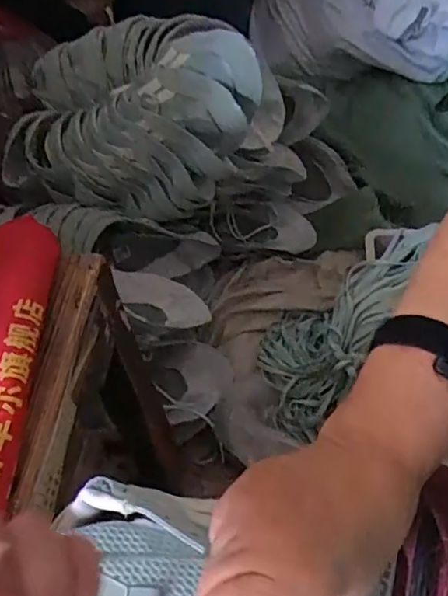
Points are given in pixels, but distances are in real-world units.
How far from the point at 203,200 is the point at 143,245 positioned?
0.131 metres

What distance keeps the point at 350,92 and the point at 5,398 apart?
3.369ft

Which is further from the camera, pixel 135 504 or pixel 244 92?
pixel 244 92

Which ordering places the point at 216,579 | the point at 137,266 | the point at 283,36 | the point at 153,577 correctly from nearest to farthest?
the point at 216,579
the point at 153,577
the point at 137,266
the point at 283,36

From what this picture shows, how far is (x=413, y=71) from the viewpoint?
1.152 meters

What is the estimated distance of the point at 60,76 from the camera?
92.3cm

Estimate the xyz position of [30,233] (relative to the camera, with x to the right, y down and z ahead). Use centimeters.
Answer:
(-16.9, -5.7, 50.9)

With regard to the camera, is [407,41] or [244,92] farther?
[407,41]

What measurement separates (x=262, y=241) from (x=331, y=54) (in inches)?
18.55

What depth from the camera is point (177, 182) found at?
2.613ft

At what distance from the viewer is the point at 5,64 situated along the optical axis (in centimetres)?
99.3

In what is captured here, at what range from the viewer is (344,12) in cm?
115.4

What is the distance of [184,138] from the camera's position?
2.447 feet

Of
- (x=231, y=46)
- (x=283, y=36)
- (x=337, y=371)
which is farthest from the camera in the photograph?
(x=283, y=36)

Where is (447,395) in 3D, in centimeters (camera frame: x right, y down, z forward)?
(11.9, 5.2, 29.9)

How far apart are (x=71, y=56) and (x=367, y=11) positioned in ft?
1.970

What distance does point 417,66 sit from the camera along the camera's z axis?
113.2cm

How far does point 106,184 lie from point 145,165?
81 mm

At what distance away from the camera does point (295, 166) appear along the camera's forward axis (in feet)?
3.147

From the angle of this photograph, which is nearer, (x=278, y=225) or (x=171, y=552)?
(x=171, y=552)

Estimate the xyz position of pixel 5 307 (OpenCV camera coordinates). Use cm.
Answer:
(-16.1, 0.7, 42.9)

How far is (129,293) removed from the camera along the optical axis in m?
0.847

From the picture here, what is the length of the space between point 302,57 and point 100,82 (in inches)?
20.47
